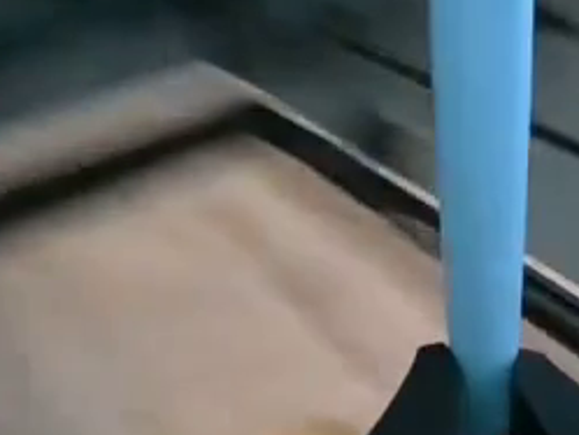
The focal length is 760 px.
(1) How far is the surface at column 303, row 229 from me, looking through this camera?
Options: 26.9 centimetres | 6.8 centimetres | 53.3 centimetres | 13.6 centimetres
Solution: 53.3 centimetres
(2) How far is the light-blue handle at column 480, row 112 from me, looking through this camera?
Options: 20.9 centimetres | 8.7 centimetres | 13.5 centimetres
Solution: 8.7 centimetres
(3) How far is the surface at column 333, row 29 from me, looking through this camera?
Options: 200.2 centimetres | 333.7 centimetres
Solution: 333.7 centimetres
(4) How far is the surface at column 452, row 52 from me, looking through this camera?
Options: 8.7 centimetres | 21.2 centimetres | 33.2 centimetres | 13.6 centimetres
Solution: 8.7 centimetres
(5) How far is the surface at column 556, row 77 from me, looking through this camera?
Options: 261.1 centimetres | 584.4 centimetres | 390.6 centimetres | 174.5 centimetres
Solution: 261.1 centimetres
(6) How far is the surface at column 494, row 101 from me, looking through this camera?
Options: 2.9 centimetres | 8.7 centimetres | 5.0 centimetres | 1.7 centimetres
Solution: 8.7 centimetres
